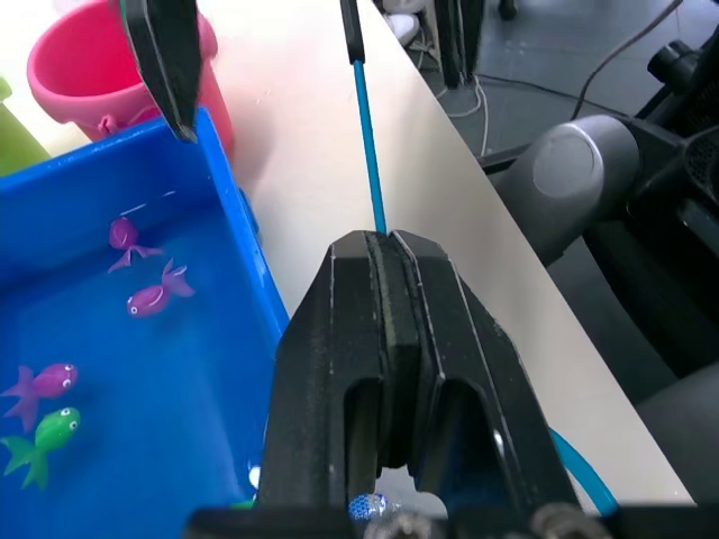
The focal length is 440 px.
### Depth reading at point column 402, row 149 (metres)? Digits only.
0.343

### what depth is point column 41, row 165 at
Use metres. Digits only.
0.238

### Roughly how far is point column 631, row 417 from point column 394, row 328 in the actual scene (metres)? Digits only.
0.230

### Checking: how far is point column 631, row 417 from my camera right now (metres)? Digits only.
0.231

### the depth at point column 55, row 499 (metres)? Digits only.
0.210

